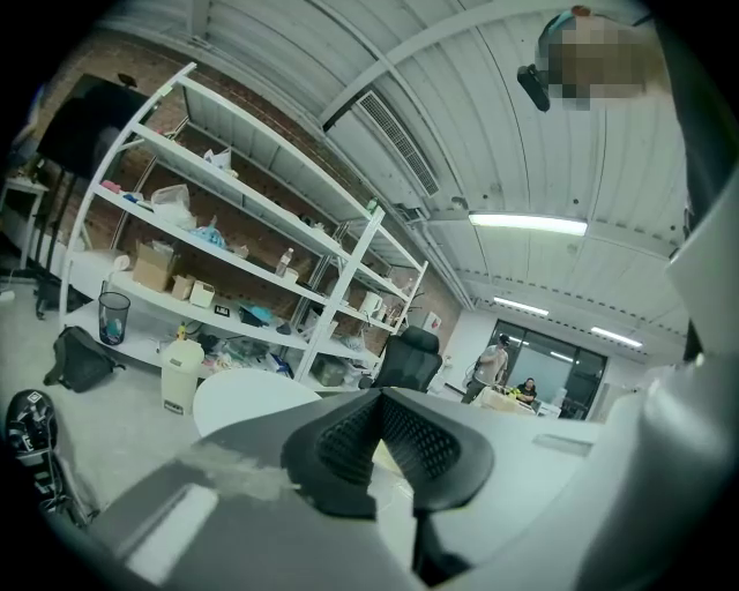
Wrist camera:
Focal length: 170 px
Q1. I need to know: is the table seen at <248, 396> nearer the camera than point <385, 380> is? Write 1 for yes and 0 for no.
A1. 1

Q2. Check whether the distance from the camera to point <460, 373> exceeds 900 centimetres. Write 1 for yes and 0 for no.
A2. 0

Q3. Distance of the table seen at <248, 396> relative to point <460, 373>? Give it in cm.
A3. About 503.5 centimetres apart.

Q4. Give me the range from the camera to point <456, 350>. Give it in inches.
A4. I'd estimate 181.3 inches.

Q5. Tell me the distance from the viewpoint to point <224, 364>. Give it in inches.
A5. The depth is 40.1 inches.

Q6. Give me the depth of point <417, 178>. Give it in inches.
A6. Approximately 61.3 inches.

